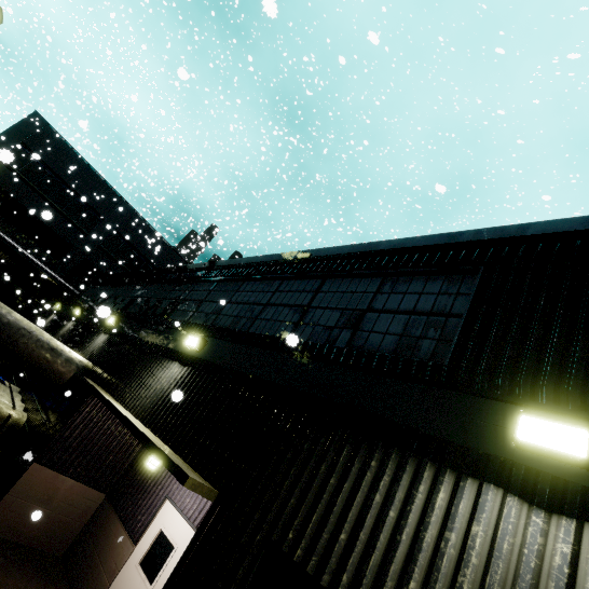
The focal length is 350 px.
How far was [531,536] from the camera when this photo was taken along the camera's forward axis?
2.37 metres

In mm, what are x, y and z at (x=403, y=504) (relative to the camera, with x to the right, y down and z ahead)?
(923, 1783, 2935)

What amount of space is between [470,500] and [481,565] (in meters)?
0.41

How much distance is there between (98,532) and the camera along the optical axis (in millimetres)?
7907

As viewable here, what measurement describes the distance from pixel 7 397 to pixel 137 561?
6.77 meters

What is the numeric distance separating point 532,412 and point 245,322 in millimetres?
5004

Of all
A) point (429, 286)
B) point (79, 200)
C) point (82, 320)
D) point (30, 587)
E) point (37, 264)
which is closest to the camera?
point (429, 286)

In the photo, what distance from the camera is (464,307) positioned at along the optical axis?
4.15 meters

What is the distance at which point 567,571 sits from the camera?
2174 mm

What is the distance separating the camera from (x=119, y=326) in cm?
1111

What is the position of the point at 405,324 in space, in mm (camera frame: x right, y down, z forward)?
(1424, 391, 4501)

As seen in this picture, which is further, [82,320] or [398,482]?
[82,320]

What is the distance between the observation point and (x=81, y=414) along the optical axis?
8.33 metres

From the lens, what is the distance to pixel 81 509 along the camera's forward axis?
8338 millimetres

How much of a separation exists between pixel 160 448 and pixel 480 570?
375cm

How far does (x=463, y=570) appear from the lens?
8.01ft

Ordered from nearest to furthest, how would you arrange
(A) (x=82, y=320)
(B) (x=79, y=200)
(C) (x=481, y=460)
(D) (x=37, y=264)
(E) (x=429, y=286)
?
(C) (x=481, y=460) < (E) (x=429, y=286) < (A) (x=82, y=320) < (D) (x=37, y=264) < (B) (x=79, y=200)

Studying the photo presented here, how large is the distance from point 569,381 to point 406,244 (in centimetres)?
278

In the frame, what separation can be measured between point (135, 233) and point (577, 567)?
103 ft

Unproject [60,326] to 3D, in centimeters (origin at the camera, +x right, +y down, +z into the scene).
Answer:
(-1147, 158, 1665)

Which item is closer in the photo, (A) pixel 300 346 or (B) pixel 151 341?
(A) pixel 300 346

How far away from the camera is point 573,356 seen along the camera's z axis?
3.00 m

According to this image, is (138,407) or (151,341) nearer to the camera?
(138,407)
